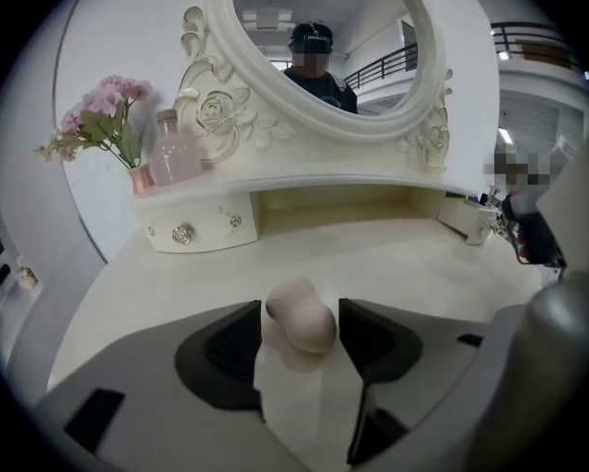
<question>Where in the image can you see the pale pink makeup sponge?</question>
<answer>(299, 315)</answer>
